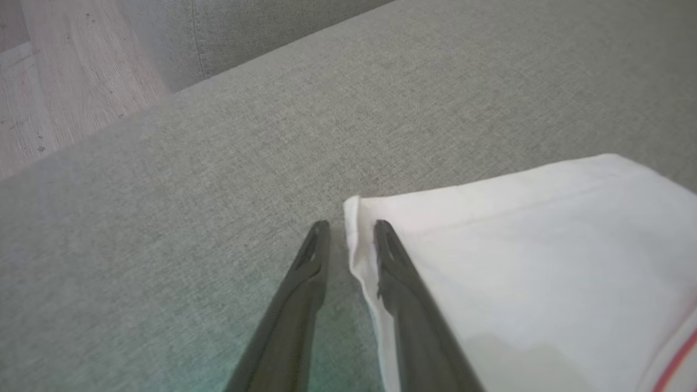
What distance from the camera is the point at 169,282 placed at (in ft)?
0.311

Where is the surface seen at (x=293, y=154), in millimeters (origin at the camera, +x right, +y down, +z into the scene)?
(-25, -18, 121)

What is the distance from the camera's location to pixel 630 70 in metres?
0.159

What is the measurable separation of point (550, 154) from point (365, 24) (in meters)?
0.129

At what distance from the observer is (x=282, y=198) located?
111mm

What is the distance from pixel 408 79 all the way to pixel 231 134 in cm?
9.4

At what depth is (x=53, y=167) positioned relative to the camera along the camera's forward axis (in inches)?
4.63

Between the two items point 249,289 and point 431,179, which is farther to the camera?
point 431,179

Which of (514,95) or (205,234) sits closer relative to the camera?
(205,234)

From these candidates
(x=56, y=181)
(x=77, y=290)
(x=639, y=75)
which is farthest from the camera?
(x=639, y=75)

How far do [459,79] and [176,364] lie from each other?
0.175 meters

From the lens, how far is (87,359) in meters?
0.083

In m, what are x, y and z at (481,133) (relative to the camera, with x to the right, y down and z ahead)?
(0.064, -0.030, 0.129)

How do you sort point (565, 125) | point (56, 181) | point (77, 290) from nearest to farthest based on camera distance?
point (77, 290), point (56, 181), point (565, 125)

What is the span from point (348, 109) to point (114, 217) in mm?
110

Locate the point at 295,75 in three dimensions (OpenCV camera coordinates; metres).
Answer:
(-0.028, -0.064, 0.146)

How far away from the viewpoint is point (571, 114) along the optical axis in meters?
0.138

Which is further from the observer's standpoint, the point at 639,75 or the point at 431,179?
the point at 639,75

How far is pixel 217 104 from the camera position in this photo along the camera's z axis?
5.35 inches

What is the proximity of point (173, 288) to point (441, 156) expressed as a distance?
119 millimetres

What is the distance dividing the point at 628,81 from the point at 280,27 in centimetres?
27.3

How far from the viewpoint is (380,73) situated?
0.480 ft

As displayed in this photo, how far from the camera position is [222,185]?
0.370 ft
